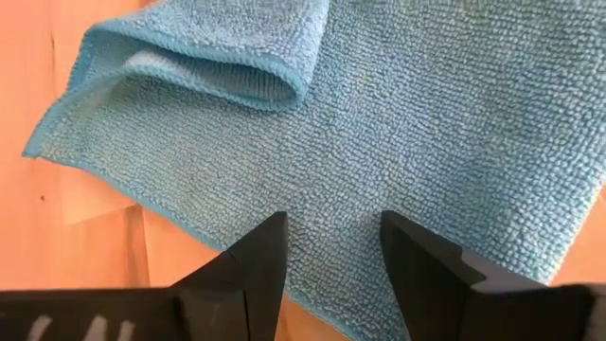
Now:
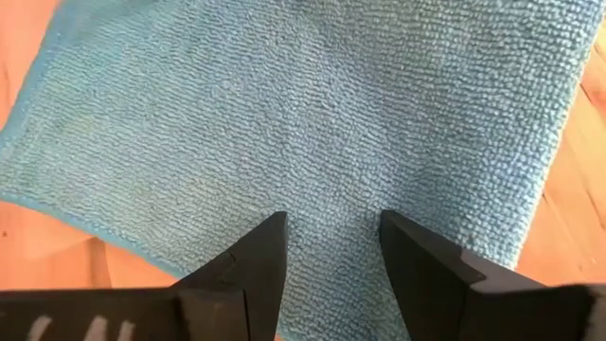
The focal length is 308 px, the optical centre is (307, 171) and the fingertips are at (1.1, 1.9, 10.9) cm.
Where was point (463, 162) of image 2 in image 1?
[519, 156]
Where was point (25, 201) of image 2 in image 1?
[81, 164]
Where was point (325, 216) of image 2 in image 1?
[363, 200]
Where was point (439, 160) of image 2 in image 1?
[493, 153]
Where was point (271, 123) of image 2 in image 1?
[319, 105]
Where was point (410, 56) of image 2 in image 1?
[474, 51]
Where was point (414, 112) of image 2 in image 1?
[472, 105]
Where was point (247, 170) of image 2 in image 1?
[289, 148]
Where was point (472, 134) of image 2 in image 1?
[531, 130]
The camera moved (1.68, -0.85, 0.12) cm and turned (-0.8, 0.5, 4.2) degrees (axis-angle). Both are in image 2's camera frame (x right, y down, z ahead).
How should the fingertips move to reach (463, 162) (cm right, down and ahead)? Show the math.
In image 1: (519, 156)
Lens distortion: small
Without the rotation = (519, 156) rotated by (0.8, -0.5, -4.2) degrees = (513, 136)
Parallax in x = 513 - 463 = 50 px
Pixels from centre = 513 - 307 = 206 px
Depth = (focal length · move right - pixels from centre · move ahead) / parallax = (308 · 1.68 - 206 · 0.12) / 50 = (517.44 - 24.72) / 50 = 492.72 / 50 = 9.9 cm
Right of the camera = (x - centre x) · depth / focal length = (463 - 307) · 9.9 / 308 = 5.0 cm
Down from the camera = (y - centre y) · depth / focal length = (162 - 171) · 9.9 / 308 = -0.3 cm
From the fingertips = (right, down, depth) - fingertips = (5.0, -0.3, 9.9) - (1.1, 1.9, 10.9) = (3.9, -2.2, -1.0) cm
Would the fingertips close on that exact spot? no
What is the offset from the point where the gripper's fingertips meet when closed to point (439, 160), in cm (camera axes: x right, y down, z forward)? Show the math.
In image 1: (493, 153)
Lens distortion: small
Without the rotation = (493, 153) rotated by (0.8, -0.5, -4.2) degrees = (488, 135)
Parallax in x = 488 - 439 = 49 px
Pixels from centre = 488 - 307 = 181 px
Depth = (focal length · move right - pixels from centre · move ahead) / parallax = (308 · 1.68 - 181 · 0.12) / 49 = (517.44 - 21.72) / 49 = 495.72 / 49 = 10.1 cm
Right of the camera = (x - centre x) · depth / focal length = (439 - 307) · 10.1 / 308 = 4.3 cm
Down from the camera = (y - centre y) · depth / focal length = (160 - 171) · 10.1 / 308 = -0.4 cm
From the fingertips = (right, down, depth) - fingertips = (4.3, -0.4, 10.1) - (1.1, 1.9, 10.9) = (3.2, -2.3, -0.8) cm
Would the fingertips close on that exact spot? no
